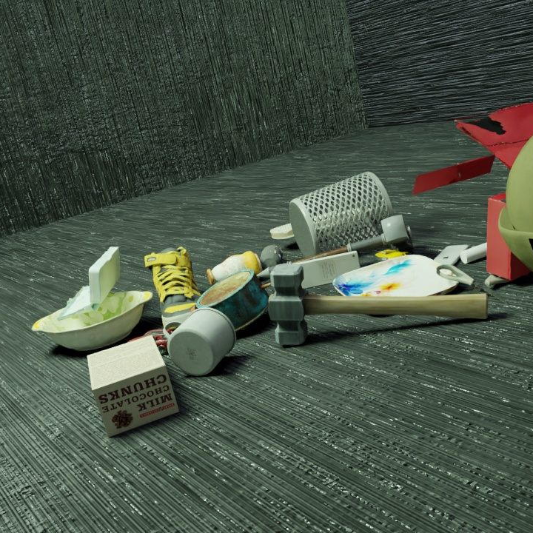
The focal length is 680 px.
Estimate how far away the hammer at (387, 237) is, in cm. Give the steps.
Opposite edges: (295, 261), (409, 239)
Actual size across the line of sight: about 23.1 cm
Size in pixels = sqrt((409 - 295)^2 + (261 - 239)^2) = 116 px
Distance = focal length * actual size / size in pixels = 680 * 23.1 / 116 = 135.4 cm
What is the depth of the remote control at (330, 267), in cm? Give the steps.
Opposite edges: (303, 275), (359, 263)
Actual size across the line of sight: about 11.0 cm
Size in pixels = sqrt((359 - 303)^2 + (275 - 263)^2) = 57 px
Distance = focal length * actual size / size in pixels = 680 * 11.0 / 57 = 131.2 cm
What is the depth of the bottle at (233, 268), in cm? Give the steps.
Opposite edges: (206, 273), (259, 260)
Actual size across the line of sight: about 11.3 cm
Size in pixels = sqrt((259 - 206)^2 + (273 - 260)^2) = 55 px
Distance = focal length * actual size / size in pixels = 680 * 11.3 / 55 = 139.7 cm
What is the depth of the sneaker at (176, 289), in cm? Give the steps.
Opposite edges: (153, 252), (175, 328)
Actual size across the line of sight: about 15.0 cm
Size in pixels = sqrt((175 - 153)^2 + (328 - 252)^2) = 79 px
Distance = focal length * actual size / size in pixels = 680 * 15.0 / 79 = 129.1 cm
